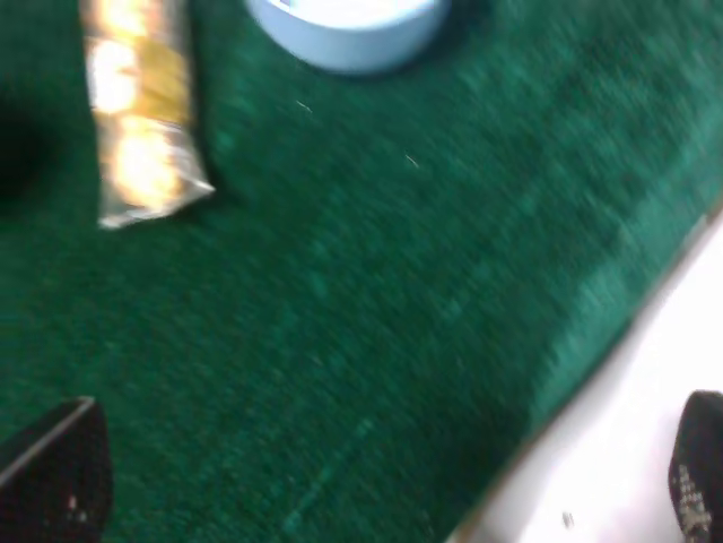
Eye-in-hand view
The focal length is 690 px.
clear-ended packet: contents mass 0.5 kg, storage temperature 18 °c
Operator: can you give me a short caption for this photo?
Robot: packet and pale blue object on green surface
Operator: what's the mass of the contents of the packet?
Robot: the packet's contents have a mass of 0.5 kg.
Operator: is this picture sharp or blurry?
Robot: quite blurry
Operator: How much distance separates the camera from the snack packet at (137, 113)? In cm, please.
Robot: 32.6
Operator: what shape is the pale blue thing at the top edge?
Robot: round, with curved sides
